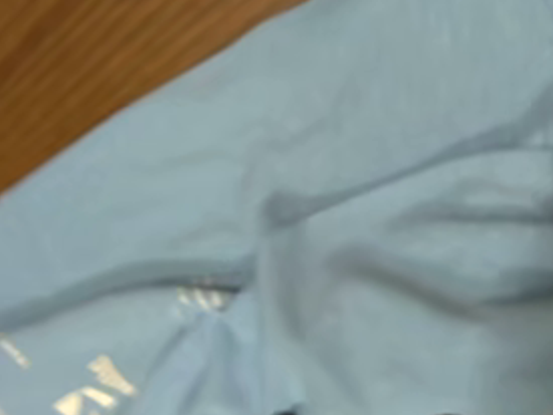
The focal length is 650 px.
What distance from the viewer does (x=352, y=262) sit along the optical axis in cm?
32.8

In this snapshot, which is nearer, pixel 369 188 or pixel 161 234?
pixel 369 188

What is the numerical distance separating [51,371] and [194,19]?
22.1 centimetres

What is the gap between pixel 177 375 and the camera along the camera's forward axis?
1.230 feet

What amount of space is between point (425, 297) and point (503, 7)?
0.471ft

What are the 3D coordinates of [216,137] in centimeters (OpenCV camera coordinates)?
(-2.9, -3.5, 33.7)

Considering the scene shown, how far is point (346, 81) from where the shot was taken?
1.032ft

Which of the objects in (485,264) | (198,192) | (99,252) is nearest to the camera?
(485,264)

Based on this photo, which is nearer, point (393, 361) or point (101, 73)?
point (393, 361)

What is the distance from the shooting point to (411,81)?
12.08 inches

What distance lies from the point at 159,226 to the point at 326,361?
0.370 feet

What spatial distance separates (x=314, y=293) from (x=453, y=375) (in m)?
0.081

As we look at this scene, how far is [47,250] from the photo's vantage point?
15.22 inches

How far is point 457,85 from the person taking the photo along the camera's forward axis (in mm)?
300

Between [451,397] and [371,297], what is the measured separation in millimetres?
64

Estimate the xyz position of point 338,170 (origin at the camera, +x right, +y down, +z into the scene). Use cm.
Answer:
(3.1, -1.8, 31.9)

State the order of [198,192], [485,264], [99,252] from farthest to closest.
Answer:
[99,252] > [198,192] > [485,264]

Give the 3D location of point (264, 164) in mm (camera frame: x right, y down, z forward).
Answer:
(-5, -21, 329)

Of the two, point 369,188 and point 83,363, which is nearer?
point 369,188

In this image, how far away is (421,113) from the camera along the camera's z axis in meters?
0.306

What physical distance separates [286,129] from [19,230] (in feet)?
0.572

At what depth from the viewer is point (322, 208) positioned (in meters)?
0.322

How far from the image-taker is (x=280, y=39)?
1.075 ft
